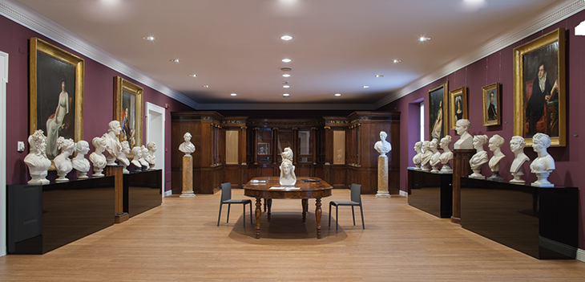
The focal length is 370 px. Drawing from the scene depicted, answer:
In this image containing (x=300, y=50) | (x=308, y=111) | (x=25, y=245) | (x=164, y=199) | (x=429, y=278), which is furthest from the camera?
(x=308, y=111)

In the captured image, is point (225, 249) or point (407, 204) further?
point (407, 204)

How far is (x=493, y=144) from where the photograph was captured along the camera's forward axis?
5.51 metres

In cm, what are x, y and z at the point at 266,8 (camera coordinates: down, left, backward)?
(-166, 33, -468)

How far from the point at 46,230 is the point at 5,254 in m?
0.47

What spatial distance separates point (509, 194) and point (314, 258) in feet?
8.94

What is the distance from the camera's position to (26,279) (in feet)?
11.9

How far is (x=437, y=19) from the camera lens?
5090mm

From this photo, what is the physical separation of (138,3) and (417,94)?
7378 millimetres

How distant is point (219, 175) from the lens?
12.2 m

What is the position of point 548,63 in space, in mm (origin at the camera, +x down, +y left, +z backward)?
(-999, -3290, -4793)

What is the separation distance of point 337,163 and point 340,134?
1.00 m

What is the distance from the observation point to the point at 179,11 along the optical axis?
4.76 metres

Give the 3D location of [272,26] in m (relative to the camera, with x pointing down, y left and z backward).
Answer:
(-1.64, 0.28, -5.33)

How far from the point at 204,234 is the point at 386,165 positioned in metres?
6.26

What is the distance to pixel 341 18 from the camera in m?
5.01

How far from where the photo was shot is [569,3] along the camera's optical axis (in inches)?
173

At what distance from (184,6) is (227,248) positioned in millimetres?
3085

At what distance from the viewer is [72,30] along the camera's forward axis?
5.57 metres

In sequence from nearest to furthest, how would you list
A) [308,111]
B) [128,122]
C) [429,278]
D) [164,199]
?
1. [429,278]
2. [128,122]
3. [164,199]
4. [308,111]

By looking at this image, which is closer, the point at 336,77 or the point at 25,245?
the point at 25,245

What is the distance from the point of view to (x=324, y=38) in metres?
5.93

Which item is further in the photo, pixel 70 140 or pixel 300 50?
pixel 300 50
